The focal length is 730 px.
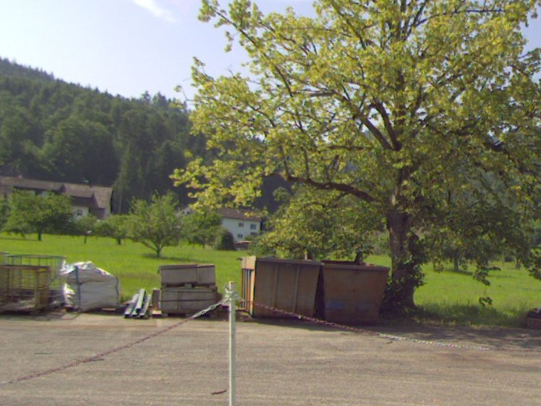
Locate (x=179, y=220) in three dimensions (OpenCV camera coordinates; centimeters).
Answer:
(-815, 160, 7133)

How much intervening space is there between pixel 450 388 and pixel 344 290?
8048 mm

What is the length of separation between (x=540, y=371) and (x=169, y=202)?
6287 cm

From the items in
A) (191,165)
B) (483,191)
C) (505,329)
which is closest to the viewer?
(505,329)

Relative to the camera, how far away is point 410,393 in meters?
8.09

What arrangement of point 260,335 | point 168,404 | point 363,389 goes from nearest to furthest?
point 168,404 → point 363,389 → point 260,335

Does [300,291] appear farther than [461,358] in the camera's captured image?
Yes

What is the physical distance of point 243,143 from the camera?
17.2m

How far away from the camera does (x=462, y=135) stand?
19.5 meters

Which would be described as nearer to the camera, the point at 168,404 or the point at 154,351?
the point at 168,404

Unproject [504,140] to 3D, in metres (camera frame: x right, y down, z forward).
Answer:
(6.08, -1.64, 18.65)

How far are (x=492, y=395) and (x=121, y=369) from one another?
15.2ft

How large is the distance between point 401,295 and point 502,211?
3358mm

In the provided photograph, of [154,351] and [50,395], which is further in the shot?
[154,351]

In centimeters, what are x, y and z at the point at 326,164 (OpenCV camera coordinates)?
(140, -93, 1834)

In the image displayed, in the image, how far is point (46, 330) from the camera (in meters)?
13.1

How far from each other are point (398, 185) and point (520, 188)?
3.40 metres

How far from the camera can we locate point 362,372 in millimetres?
9539

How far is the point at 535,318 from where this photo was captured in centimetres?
1692

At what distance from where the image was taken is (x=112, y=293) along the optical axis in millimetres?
17632

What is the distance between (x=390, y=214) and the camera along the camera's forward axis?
18912 millimetres

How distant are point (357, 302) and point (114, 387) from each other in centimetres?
889

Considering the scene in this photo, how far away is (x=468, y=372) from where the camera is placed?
9.68 meters
